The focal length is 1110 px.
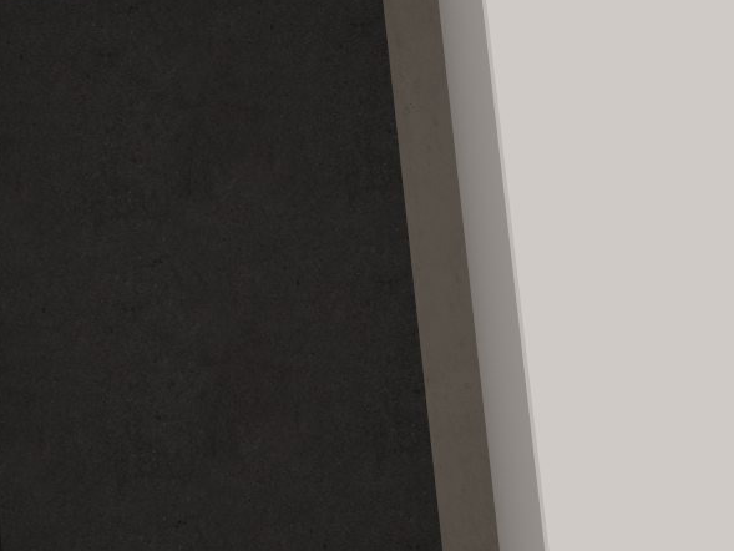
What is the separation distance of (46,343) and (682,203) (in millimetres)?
4117

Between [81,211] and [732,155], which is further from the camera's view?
[81,211]

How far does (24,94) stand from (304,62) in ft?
3.65

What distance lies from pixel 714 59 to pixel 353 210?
3.81 metres

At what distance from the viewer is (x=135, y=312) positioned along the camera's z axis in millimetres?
4284

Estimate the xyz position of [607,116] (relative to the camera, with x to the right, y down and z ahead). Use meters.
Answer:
(0.10, -0.06, 0.43)

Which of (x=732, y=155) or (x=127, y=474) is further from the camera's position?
(x=127, y=474)

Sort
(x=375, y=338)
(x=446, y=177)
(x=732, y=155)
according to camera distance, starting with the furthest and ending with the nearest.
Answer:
(x=375, y=338) > (x=446, y=177) > (x=732, y=155)

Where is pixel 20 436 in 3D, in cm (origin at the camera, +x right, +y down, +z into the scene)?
(-134, 62, 431)

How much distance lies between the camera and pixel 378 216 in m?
4.23

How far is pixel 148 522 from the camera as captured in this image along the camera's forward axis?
4.28 m

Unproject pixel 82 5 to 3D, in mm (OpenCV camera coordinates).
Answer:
(-1119, -1062, 4310)

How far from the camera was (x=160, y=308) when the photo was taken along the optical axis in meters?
4.28

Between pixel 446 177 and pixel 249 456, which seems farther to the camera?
pixel 249 456

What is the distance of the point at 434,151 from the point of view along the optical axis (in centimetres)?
342

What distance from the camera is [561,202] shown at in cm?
44

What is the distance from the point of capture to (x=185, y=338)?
4272 mm

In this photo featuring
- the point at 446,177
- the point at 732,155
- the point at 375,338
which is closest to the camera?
the point at 732,155

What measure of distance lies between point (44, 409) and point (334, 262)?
1261mm

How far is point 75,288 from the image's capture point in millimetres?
4302

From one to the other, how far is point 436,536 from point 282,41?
1.98 m

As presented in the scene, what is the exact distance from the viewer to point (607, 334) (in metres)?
0.43

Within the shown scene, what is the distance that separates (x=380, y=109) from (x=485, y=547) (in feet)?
5.63
